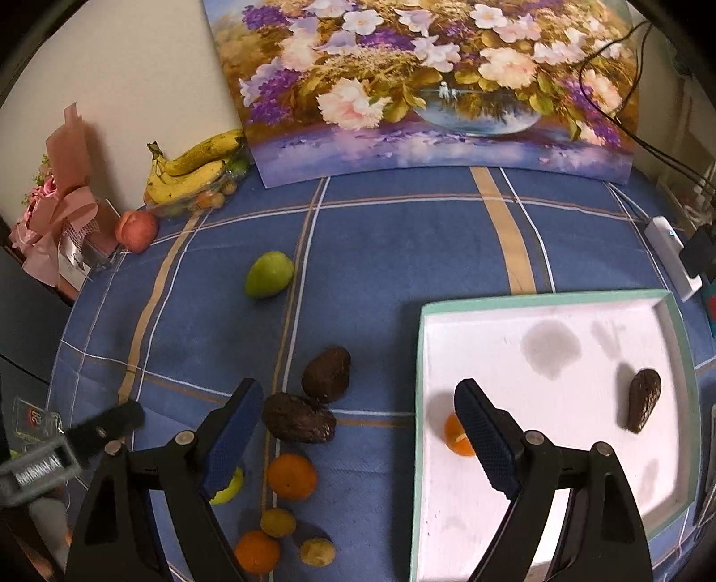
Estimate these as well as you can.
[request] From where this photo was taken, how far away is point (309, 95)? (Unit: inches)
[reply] That's 10.2 inches.
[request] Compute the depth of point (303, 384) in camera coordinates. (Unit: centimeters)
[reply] It's 19.0 centimeters away.
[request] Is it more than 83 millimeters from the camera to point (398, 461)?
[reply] Yep.
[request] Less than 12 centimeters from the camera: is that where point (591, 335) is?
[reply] Nope.
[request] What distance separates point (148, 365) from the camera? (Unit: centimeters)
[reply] Looks like 25.4 centimeters.
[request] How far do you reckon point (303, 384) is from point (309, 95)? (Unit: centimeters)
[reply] About 32.2 centimeters.
